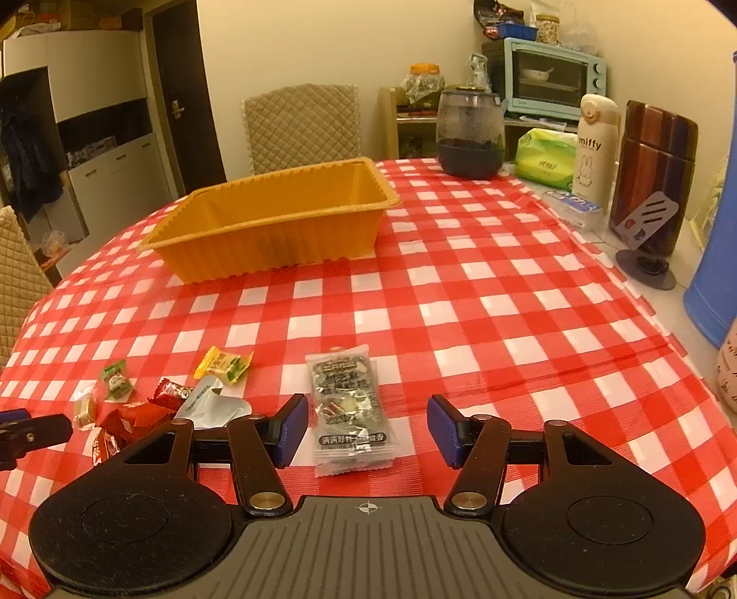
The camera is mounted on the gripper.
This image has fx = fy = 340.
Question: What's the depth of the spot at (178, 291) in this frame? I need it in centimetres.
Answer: Around 34.7 cm

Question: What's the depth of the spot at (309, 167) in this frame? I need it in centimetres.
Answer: Around 46.1 cm

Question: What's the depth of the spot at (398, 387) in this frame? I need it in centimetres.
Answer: Around 22.5 cm

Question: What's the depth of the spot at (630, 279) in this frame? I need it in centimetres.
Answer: Around 30.1 cm

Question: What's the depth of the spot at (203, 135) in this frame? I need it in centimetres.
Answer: Around 261.1 cm

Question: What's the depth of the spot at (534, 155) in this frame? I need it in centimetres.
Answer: Around 53.8 cm

